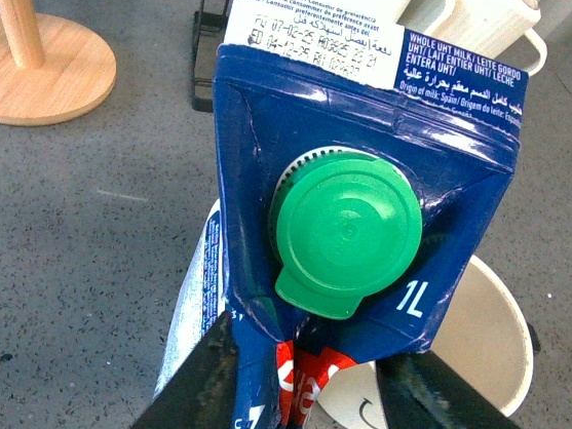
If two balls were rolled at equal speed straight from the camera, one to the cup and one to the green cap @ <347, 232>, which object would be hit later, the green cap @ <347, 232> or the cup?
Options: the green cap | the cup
the cup
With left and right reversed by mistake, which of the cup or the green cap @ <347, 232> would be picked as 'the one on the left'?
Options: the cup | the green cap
the cup
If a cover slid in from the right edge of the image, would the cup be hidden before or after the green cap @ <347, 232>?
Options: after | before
before
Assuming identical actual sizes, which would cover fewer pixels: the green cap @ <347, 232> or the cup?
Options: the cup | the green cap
the cup
